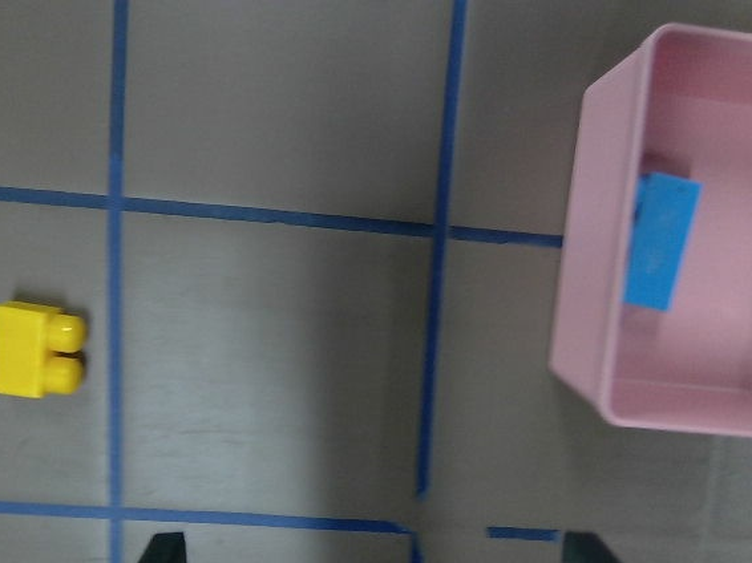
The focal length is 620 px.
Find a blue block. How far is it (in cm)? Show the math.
Location: (667, 198)
Edge pixels: (641, 304), (672, 175)
Size in the image = √((672 - 641)² + (304 - 175)²) = 133 px
True size ≈ 9.2 cm
Depth = focal length · true size / size in the image = 620 · 9.2 / 133 = 42.9 cm
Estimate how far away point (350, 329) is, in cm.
46.5
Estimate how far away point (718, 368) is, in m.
0.476
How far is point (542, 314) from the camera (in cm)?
46.8
